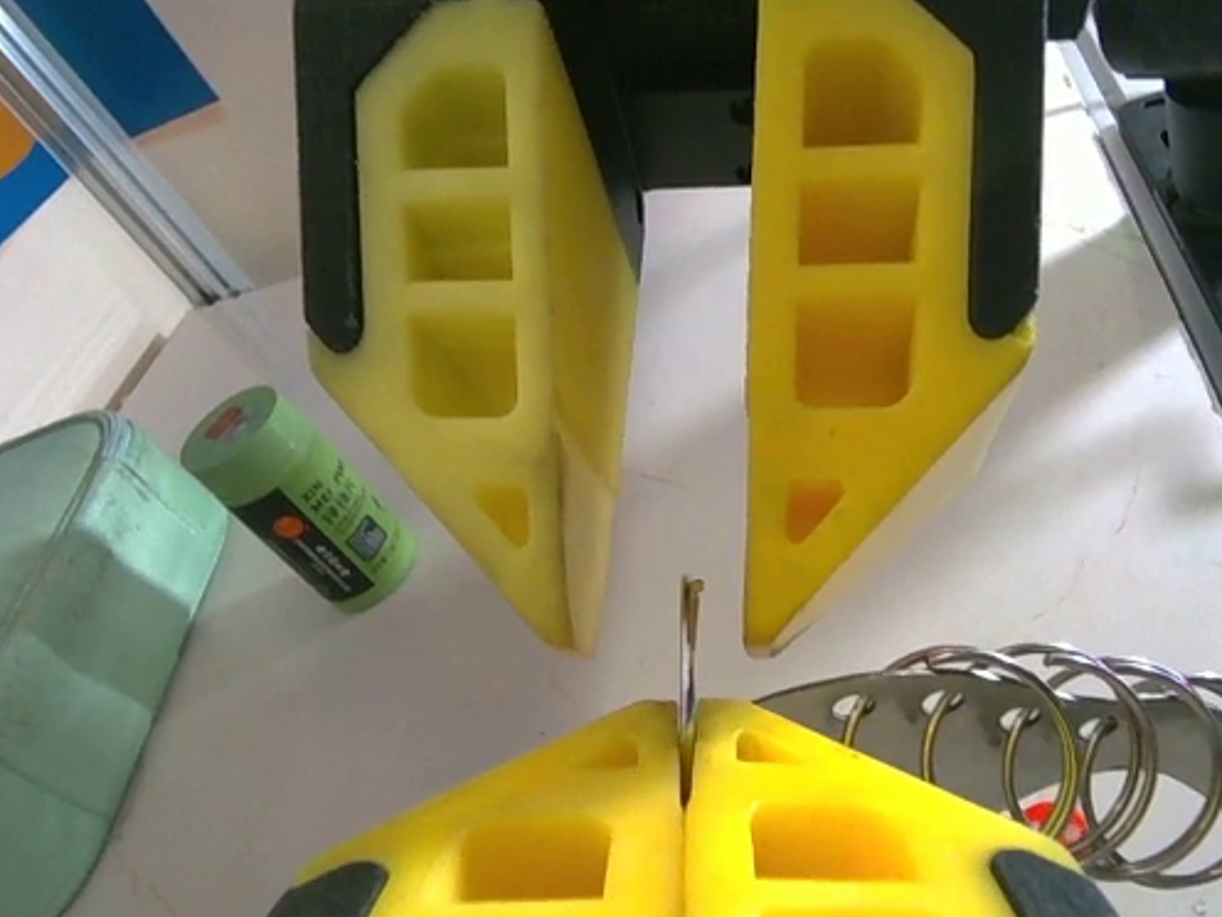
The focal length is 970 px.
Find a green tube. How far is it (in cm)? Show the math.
Pixel: (299, 504)
Edges: (212, 411), (395, 587)
Apparent span = √((395 − 212)² + (587 − 411)²) = 254 px
Physical span ≈ 11.4 cm
Distance from the camera = focal length × physical span / apparent span = 970 × 11.4 / 254 = 43.5 cm
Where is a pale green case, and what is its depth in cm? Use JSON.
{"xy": [8, 622], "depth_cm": 41.3}
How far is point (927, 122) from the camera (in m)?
0.09
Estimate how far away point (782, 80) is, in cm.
8.8
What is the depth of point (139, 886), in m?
0.39
